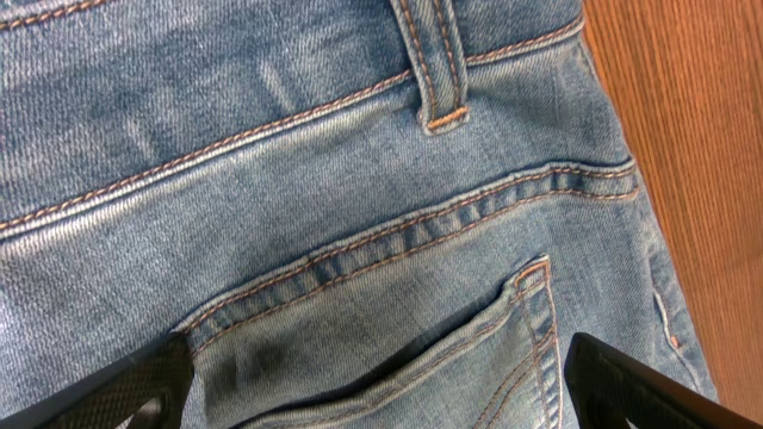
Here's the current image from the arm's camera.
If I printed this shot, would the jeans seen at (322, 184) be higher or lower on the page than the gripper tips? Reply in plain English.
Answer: The jeans seen at (322, 184) is higher in the shot.
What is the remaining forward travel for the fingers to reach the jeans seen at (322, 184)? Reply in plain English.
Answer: Counting only the direction the gripper points, the jeans are ahead of the jaw tips by 3.7 centimetres.
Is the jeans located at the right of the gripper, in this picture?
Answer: No
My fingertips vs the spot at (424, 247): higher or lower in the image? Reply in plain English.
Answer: The fingertips are lower in the image.
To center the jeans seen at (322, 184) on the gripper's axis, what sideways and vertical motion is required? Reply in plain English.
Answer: In the tool frame, pointing the fingers straight at the jeans seen at (322, 184) calls for a shift of 1.7 centimetres to the left and 3.0 centimetres up.
